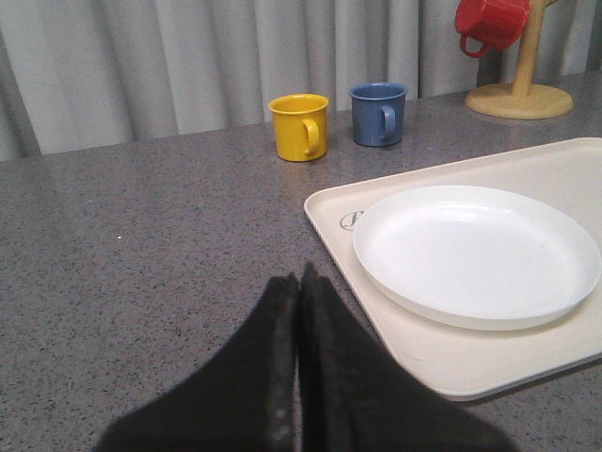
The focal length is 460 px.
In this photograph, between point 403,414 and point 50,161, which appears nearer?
point 403,414

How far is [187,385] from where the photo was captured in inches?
2.74

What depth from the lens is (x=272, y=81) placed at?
724 millimetres

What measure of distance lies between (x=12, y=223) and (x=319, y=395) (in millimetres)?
533

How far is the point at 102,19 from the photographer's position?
63.4cm

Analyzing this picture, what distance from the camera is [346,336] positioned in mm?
89

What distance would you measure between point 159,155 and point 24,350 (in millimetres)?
366

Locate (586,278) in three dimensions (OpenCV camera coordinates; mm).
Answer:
(209, 54, 341)

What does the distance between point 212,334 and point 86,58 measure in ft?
1.590

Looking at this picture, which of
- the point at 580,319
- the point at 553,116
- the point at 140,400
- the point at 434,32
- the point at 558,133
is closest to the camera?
the point at 140,400

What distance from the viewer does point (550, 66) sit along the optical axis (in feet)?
2.705

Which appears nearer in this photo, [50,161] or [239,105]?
[50,161]

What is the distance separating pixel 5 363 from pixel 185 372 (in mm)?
134

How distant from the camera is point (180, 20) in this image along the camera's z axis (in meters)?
0.650

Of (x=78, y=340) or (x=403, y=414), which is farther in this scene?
(x=78, y=340)

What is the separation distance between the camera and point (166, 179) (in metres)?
0.583

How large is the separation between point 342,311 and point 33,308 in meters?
0.363

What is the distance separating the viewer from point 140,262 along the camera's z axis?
0.423 metres

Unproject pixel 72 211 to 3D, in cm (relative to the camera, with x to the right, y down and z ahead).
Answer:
(-25.8, 0.7, 52.3)

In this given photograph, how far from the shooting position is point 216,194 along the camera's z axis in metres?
0.536

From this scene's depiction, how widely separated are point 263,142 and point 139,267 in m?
0.310

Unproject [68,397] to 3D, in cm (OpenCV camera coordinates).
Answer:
(-14.9, 12.3, 29.7)

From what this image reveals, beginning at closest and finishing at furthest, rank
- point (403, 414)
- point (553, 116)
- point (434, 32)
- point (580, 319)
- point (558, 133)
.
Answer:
point (403, 414), point (580, 319), point (558, 133), point (553, 116), point (434, 32)
